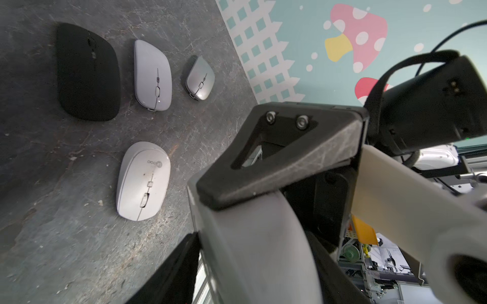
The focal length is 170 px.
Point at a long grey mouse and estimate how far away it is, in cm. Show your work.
Pixel: (152, 75)
Opposite edges: (152, 45), (153, 110)
Size in pixels = sqrt((153 - 152)**2 + (110 - 45)**2) = 65 px
True size ~ 10.8 cm
Distance from the camera = focal length * true size / size in pixels = 170 * 10.8 / 65 = 28.2 cm
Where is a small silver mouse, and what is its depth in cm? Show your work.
Pixel: (201, 79)
Opposite edges: (189, 73), (213, 85)
Size in pixels = sqrt((213 - 189)**2 + (85 - 73)**2) = 27 px
True size ~ 5.6 cm
Distance from the camera = focal length * true size / size in pixels = 170 * 5.6 / 27 = 35.3 cm
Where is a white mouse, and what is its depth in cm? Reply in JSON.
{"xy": [143, 181], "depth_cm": 21.6}
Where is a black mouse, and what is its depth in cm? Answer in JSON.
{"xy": [86, 71], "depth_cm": 19.6}
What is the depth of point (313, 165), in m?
0.076
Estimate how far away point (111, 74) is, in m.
0.218
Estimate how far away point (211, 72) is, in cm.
40.2
